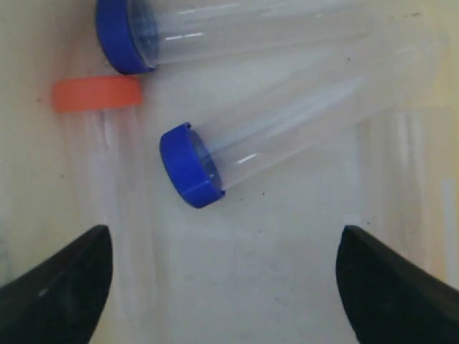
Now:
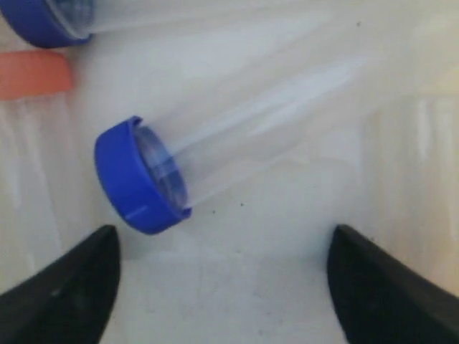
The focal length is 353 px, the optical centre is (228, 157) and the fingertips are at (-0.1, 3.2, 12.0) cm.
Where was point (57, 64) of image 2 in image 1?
[131, 85]
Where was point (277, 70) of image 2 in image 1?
[288, 90]
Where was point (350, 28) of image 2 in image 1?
[343, 62]
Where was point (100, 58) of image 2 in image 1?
[162, 83]
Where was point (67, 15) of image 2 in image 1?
[145, 50]
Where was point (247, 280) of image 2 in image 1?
[267, 256]
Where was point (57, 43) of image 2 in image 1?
[135, 70]
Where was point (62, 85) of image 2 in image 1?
[134, 101]
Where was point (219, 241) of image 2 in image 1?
[245, 222]
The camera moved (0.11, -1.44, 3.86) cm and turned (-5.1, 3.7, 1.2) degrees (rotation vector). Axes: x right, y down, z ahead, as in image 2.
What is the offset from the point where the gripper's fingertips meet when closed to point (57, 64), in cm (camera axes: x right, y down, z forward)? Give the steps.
Same point in image 1: (131, 85)
Lens distortion: small
With the camera's turn undone = (131, 85) rotated by (5.1, -3.7, -1.2) degrees = (102, 52)
Parallax in x = 102 - 57 = 45 px
Pixels from centre = 102 - 228 = -126 px
Depth = (focal length * move right - pixels from centre * move ahead) / parallax = (353 * 0.11 - (-126) * 3.86) / 45 = (38.83 - (-486.36)) / 45 = 525.19 / 45 = 11.7 cm
Right of the camera = (x - centre x) * depth / focal length = (57 - 228) * 11.7 / 353 = -5.7 cm
Down from the camera = (y - centre y) * depth / focal length = (64 - 157) * 11.7 / 353 = -3.1 cm
Offset = (right, down, depth) - fingertips = (-5.7, -3.1, 11.7) - (-0.1, 3.2, 12.0) = (-5.6, -6.3, -0.3) cm
Would closing now pinch that exact spot? no
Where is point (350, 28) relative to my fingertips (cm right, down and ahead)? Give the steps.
Same point in image 1: (343, 62)
Lens distortion: small
With the camera's turn undone = (343, 62) rotated by (5.1, -3.7, -1.2) degrees = (319, 27)
Parallax in x = 319 - 350 = -31 px
Pixels from centre = 319 - 228 = 91 px
Depth = (focal length * move right - pixels from centre * move ahead) / parallax = (353 * 0.11 - 91 * 3.86) / (-31) = (38.83 - 351.26) / (-31) = -312.43 / (-31) = 10.1 cm
Right of the camera = (x - centre x) * depth / focal length = (350 - 228) * 10.1 / 353 = 3.5 cm
Down from the camera = (y - centre y) * depth / focal length = (28 - 157) * 10.1 / 353 = -3.7 cm
Offset = (right, down, depth) - fingertips = (3.5, -3.7, 10.1) - (-0.1, 3.2, 12.0) = (3.6, -6.9, -1.9) cm
Would closing now pinch that exact spot? no
